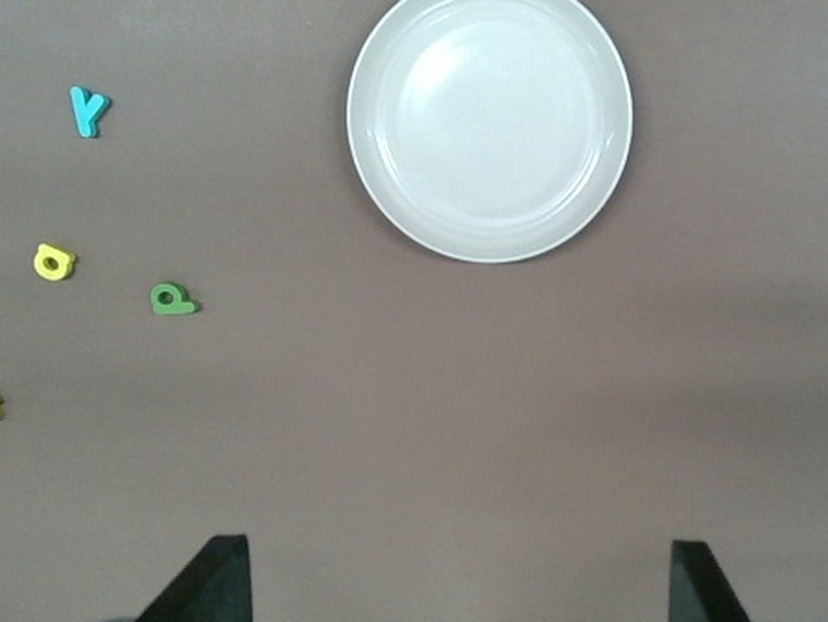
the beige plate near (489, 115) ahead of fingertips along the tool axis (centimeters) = 37
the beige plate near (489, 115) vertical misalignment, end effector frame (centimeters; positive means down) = -15
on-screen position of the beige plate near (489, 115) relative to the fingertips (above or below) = above
